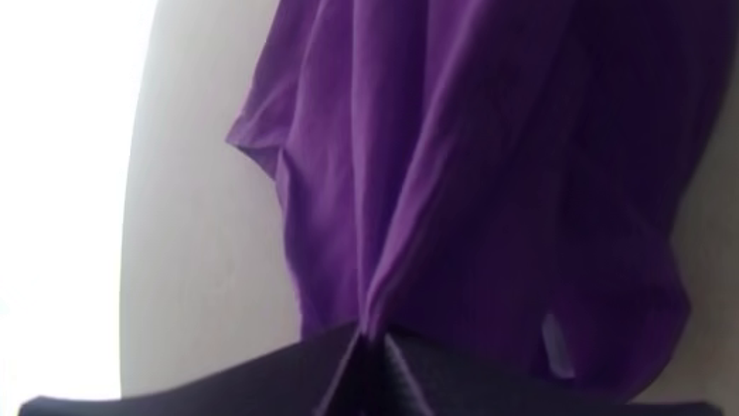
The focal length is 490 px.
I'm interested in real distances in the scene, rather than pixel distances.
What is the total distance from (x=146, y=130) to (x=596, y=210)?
391 millimetres

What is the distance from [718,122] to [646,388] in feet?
0.30

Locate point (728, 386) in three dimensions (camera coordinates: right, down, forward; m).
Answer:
(0.117, 0.058, 0.120)

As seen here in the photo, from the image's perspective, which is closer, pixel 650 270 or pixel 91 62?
pixel 650 270

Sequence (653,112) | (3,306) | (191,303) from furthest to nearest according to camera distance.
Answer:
1. (3,306)
2. (191,303)
3. (653,112)

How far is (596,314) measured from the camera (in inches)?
5.44

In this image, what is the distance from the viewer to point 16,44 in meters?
0.41

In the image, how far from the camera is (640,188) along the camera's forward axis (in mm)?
137

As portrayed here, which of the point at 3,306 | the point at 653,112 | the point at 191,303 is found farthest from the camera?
the point at 3,306

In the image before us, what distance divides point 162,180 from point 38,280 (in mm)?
265

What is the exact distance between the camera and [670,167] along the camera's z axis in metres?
0.13

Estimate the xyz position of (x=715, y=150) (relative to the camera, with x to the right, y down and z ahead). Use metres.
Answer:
(0.112, -0.018, 0.129)

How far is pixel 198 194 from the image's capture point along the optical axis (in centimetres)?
33.3

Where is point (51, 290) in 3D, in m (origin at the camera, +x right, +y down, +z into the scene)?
(-0.381, 0.099, 0.492)

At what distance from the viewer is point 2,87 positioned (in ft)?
1.36

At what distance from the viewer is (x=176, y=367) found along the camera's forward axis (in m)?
0.36

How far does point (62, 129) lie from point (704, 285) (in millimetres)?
580

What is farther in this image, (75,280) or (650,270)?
(75,280)

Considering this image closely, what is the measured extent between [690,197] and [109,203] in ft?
1.73

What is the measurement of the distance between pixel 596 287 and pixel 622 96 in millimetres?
60

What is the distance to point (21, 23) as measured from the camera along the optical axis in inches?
16.22

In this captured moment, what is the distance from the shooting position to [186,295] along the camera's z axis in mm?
342

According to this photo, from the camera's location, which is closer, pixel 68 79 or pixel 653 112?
pixel 653 112
